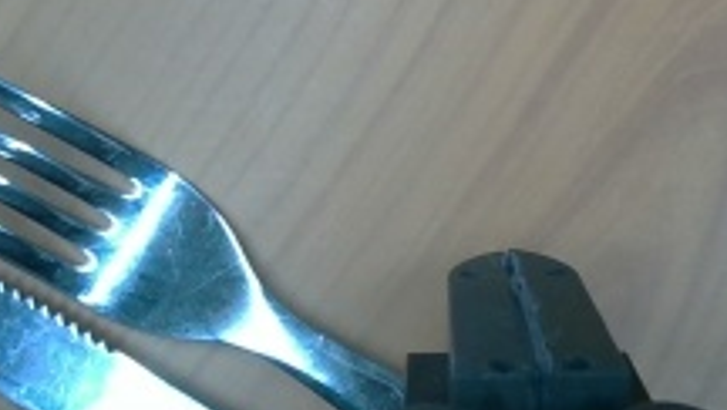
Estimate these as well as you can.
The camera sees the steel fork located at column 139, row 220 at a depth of 11.8 centimetres.
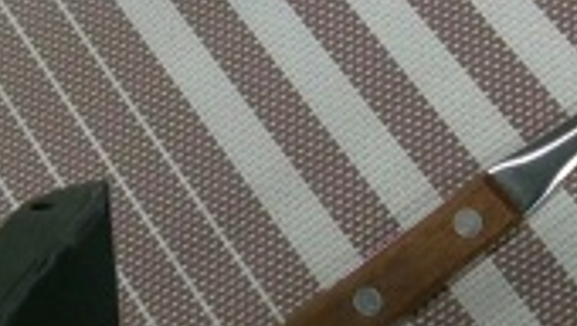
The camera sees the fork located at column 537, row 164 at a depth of 16.7 centimetres.
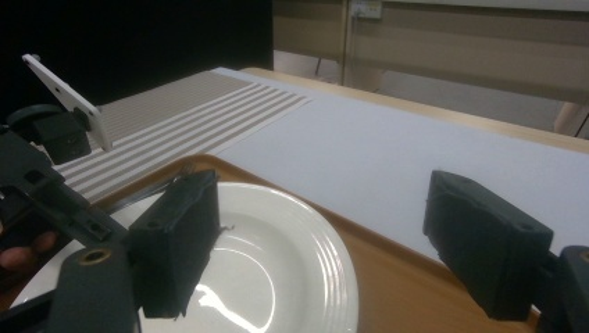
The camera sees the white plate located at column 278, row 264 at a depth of 23.1 centimetres.
